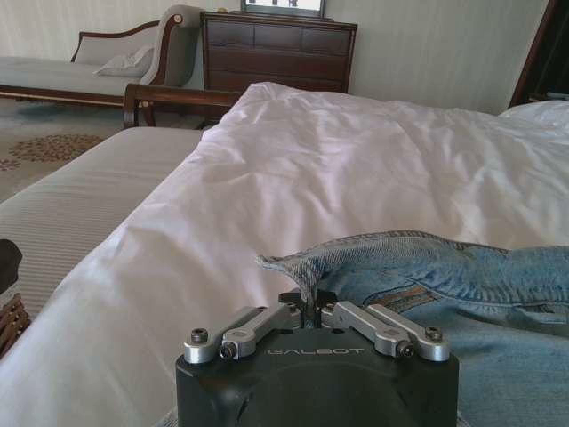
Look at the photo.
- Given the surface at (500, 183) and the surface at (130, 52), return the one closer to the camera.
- the surface at (500, 183)
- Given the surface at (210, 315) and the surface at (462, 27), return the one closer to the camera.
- the surface at (210, 315)
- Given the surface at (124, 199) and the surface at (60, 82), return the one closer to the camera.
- the surface at (124, 199)
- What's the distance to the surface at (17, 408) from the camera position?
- 0.198 meters
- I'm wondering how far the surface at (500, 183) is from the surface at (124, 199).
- 0.825 meters
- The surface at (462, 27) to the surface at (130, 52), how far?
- 2.799 meters
